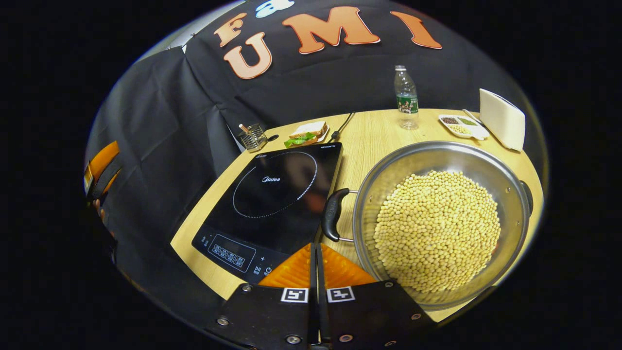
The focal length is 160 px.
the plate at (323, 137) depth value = 0.468 metres.
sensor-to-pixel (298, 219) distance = 0.214 metres.
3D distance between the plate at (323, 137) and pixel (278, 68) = 0.488 metres.
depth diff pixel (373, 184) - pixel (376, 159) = -0.139 metres.
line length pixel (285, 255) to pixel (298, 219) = 0.060 metres.
